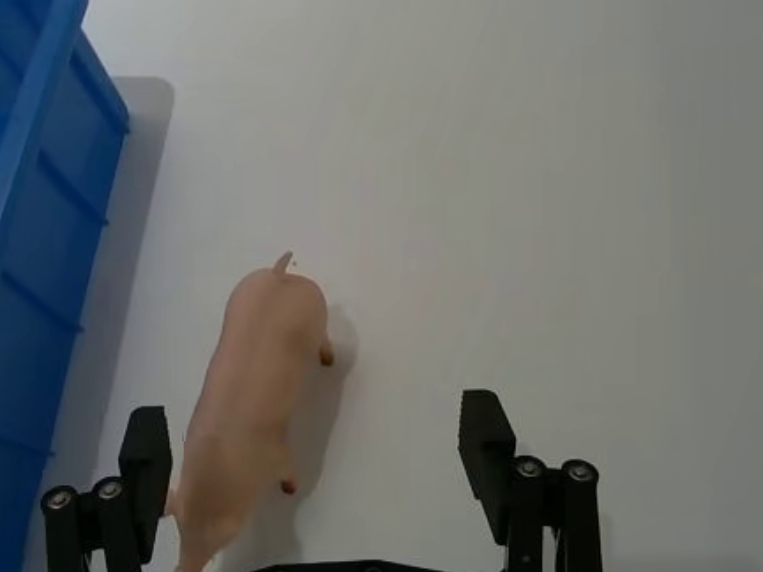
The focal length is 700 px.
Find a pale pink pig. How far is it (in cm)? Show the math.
Pixel: (253, 405)
Edge pixels: (212, 559), (297, 273)
Span in pixels = √((297 − 212)² + (559 − 273)²) = 298 px
Real span ≈ 8.6 cm
Depth = focal length × real span ÷ span in pixels = 700 × 8.6 ÷ 298 = 20.2 cm
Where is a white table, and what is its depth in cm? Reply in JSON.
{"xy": [580, 85], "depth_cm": 28.3}
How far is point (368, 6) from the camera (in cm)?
32.6
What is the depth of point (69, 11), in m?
0.253
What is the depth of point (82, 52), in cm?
26.8
